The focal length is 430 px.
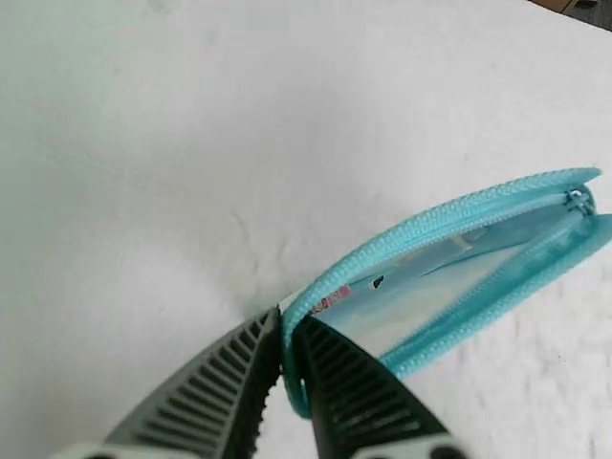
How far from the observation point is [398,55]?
1.223 ft

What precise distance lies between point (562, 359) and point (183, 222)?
0.971 feet

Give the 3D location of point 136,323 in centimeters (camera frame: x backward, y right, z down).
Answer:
(-30.0, -11.8, 6.4)

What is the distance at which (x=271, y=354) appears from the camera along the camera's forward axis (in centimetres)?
12.5

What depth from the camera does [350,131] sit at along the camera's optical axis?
1.155 feet

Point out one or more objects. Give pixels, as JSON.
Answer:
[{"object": "pouch", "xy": [449, 259]}]

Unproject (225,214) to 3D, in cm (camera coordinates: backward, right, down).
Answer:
(-32.5, -6.1, -1.3)

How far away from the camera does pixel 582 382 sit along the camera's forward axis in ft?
1.02

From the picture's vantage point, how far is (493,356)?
31.3cm

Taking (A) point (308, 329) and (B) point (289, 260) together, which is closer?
(A) point (308, 329)

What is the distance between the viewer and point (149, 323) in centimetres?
30.1

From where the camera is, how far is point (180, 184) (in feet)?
1.08

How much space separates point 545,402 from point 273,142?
277mm

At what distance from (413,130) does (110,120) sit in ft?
0.79

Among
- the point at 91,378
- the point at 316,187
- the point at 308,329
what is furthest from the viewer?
the point at 316,187

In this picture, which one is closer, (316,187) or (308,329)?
(308,329)

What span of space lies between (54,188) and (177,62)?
0.14 meters

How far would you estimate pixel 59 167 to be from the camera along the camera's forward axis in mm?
325
